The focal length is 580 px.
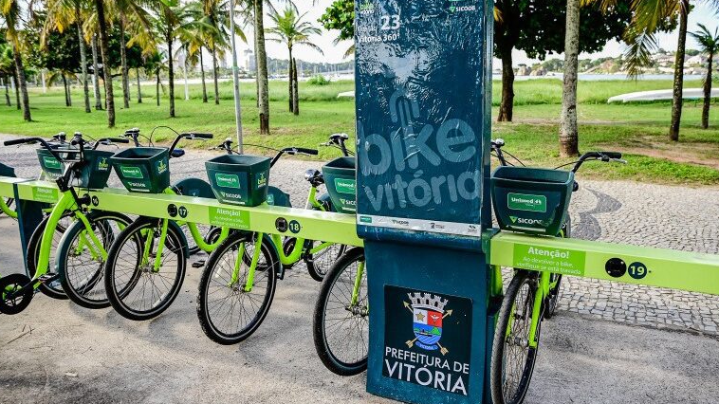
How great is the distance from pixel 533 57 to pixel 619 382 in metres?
15.2

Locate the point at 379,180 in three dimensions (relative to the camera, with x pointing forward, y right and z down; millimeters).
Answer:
(2794, 99, -103)

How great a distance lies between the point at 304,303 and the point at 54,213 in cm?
192

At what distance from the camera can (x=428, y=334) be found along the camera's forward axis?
119 inches

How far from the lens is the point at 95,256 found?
446 centimetres

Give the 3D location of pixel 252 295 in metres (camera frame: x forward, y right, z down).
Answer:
(4.20, -0.78, 0.68)

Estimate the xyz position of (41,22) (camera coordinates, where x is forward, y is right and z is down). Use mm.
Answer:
(25528, -13988, -7902)

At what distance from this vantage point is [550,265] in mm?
2776

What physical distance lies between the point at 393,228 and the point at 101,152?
2485mm

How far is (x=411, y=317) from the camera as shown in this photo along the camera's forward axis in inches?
120

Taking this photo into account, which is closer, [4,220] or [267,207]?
[267,207]

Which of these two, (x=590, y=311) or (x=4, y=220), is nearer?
(x=590, y=311)

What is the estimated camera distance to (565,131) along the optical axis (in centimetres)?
1151

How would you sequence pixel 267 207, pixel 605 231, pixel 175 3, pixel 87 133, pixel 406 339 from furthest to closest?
pixel 175 3 → pixel 87 133 → pixel 605 231 → pixel 267 207 → pixel 406 339

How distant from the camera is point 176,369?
3.55 m

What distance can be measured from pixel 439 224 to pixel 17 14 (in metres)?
25.1

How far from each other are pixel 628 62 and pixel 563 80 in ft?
13.5

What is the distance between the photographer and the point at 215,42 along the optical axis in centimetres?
2773

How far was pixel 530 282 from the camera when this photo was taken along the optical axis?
3.09m

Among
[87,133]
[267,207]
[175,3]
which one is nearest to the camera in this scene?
[267,207]

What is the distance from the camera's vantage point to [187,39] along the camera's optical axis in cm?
2663

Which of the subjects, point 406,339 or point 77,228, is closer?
point 406,339

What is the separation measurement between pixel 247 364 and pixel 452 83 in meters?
2.17
